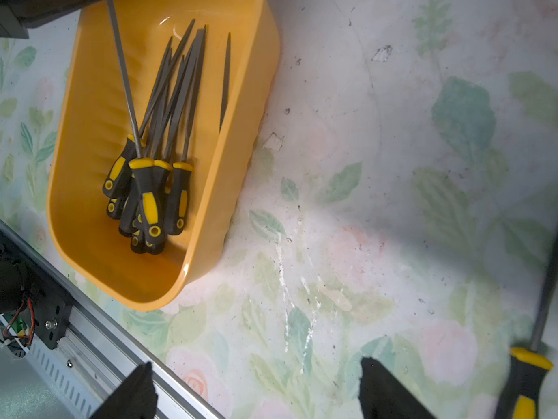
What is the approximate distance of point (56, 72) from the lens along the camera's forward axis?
31.0 cm

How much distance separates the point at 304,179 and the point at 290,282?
3.04 inches

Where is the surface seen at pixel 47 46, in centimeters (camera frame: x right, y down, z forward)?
(-29.3, -19.2, 31.5)

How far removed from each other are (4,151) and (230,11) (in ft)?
1.219

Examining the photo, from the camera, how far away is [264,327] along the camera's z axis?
0.746 feet

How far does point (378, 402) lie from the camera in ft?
0.273

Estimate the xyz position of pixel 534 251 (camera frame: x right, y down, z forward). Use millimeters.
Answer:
(148, 23, 178)

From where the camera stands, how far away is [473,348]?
0.186m

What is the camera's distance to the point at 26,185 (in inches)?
12.96

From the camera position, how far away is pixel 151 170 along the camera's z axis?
0.230 metres

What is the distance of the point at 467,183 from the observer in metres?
0.188

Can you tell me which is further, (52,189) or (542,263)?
(52,189)

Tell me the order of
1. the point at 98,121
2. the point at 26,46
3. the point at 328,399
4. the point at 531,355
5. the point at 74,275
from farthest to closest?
the point at 26,46 > the point at 74,275 > the point at 98,121 > the point at 328,399 > the point at 531,355

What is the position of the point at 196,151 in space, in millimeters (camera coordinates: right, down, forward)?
(-76, -50, 245)

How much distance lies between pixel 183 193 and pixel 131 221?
5.3 cm

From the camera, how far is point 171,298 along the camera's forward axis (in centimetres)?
17.8

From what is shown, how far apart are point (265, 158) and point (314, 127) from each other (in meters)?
0.044

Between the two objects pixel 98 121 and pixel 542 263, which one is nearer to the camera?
pixel 542 263

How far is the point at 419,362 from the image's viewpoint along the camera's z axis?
0.194m

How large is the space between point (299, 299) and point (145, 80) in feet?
0.778

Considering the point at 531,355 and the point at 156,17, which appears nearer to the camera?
the point at 531,355

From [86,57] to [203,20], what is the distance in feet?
0.345

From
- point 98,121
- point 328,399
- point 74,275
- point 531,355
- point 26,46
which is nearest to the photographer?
point 531,355
